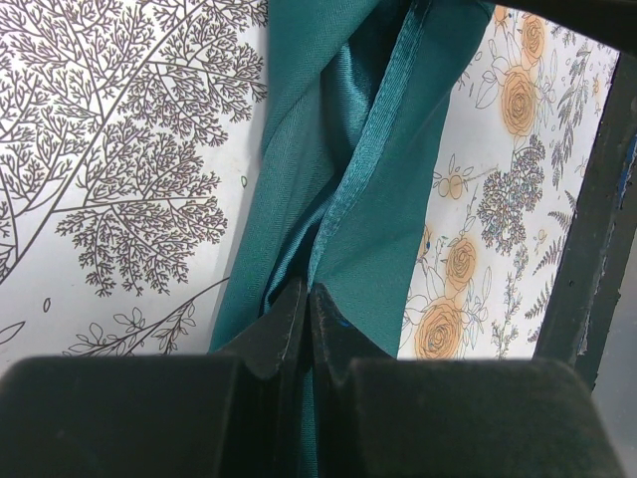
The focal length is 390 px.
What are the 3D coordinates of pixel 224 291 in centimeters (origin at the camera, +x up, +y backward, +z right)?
(-1.7, -13.8, -3.1)

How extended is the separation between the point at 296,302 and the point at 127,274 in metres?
0.053

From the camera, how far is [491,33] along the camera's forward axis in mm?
210

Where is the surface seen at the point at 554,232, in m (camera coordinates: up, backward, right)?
(0.007, -0.276, 0.174)

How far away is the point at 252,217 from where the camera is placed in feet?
0.438

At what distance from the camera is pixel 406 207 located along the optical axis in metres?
0.160

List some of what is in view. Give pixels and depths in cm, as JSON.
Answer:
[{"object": "napkin", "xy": [383, 169], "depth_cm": 14.4}]

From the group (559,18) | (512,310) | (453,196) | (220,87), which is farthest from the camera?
(512,310)

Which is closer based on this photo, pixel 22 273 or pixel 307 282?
pixel 22 273

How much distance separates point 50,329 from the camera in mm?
110

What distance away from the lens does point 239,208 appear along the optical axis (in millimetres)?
139

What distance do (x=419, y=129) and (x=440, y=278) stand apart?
89 mm

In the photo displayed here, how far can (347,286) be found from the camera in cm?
15.3

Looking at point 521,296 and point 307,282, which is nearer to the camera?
point 307,282

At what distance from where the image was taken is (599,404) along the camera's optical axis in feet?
1.191

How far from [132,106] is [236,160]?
0.118ft

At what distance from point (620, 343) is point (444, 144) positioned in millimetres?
333

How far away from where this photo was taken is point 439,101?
152 mm
